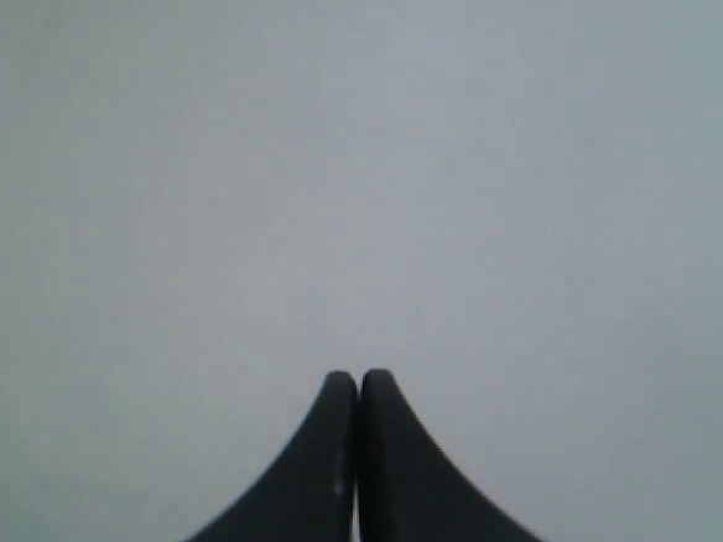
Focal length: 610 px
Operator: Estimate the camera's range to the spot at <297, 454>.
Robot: About 8.6 centimeters.
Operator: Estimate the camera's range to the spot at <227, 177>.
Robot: About 47.8 centimeters.
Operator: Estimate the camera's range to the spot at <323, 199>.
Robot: About 47.5 centimeters.
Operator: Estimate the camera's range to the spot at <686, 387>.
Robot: About 47.2 centimeters.
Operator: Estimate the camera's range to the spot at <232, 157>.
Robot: About 47.6 centimeters.
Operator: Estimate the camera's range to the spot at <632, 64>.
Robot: About 44.5 centimeters.
